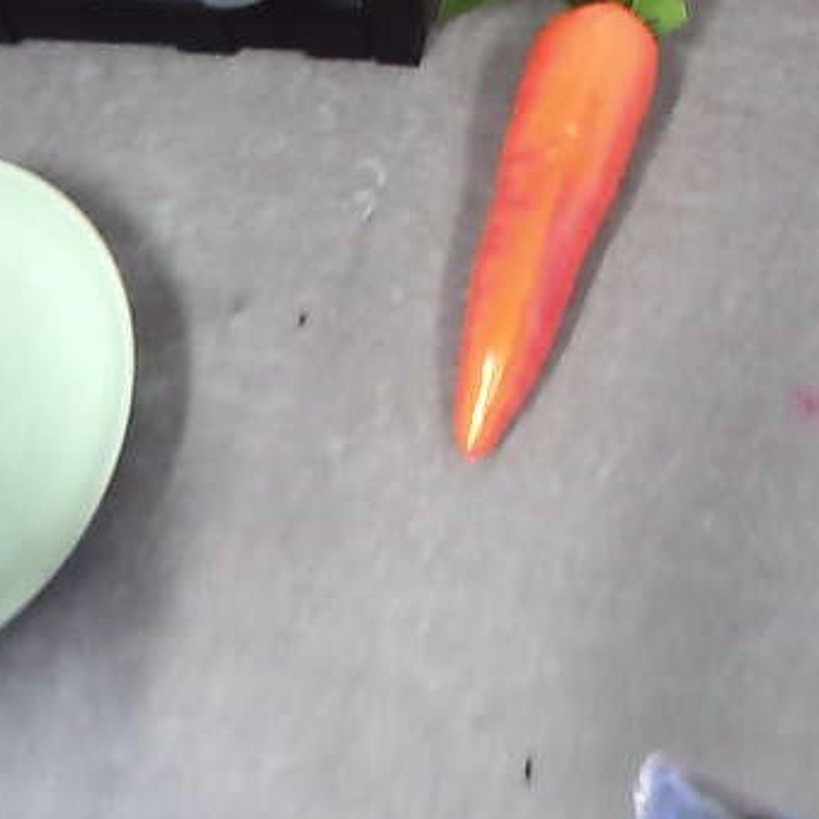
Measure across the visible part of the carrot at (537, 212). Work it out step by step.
True size ≈ 3.4 cm
Edges: (493, 196), (597, 235)
Apparent size = sqrt((597 - 493)^2 + (235 - 196)^2) = 111 px
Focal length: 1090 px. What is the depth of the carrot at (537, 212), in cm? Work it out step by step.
Distance = focal length * true size / apparent size = 1090 * 3.4 / 111 = 33.4 cm
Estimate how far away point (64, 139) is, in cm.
41.5
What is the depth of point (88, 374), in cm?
37.9
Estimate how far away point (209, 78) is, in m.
0.406
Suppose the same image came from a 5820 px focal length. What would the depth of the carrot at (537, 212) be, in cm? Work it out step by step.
Distance = focal length * true size / apparent size = 5820 * 3.4 / 111 = 178.3 cm
